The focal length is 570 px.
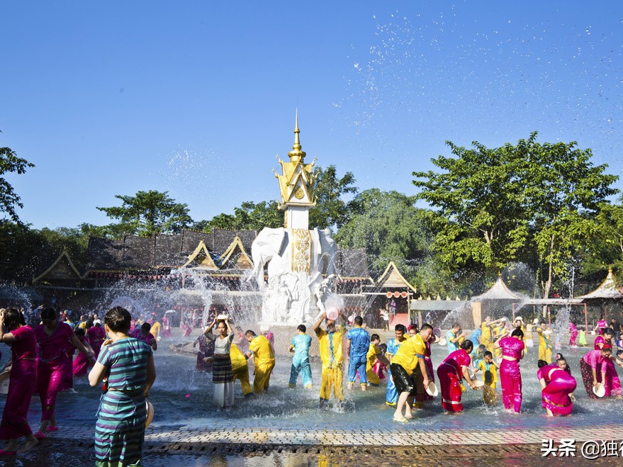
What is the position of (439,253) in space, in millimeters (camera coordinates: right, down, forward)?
(8878, 1381, 39913)

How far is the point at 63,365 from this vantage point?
24.0ft

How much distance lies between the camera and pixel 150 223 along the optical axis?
6163cm

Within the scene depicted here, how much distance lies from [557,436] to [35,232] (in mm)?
46690

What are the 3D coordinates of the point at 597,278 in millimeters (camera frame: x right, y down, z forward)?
(20987, 3333, 42225)

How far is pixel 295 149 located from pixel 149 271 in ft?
70.1

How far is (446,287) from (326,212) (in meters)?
13.6

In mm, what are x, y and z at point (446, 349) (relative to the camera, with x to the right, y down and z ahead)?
(5399, 4632, 23014)

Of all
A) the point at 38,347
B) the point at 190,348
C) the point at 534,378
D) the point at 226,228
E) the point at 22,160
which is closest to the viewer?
the point at 38,347

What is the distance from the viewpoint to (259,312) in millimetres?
21877

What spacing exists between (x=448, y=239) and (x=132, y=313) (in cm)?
2108

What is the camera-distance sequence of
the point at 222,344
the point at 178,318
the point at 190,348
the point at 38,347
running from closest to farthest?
the point at 38,347, the point at 222,344, the point at 190,348, the point at 178,318

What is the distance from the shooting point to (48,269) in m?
35.7

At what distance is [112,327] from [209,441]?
3205 mm

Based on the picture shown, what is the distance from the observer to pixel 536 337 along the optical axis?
31.5 m

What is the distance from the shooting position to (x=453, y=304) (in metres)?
37.8

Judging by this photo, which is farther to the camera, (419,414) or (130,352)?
(419,414)

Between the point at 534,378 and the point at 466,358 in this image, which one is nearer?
the point at 466,358

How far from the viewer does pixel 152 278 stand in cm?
3757

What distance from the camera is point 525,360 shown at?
62.9 feet

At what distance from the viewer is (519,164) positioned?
37.5 meters

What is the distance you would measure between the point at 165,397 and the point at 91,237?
3181 cm

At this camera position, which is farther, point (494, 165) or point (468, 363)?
point (494, 165)
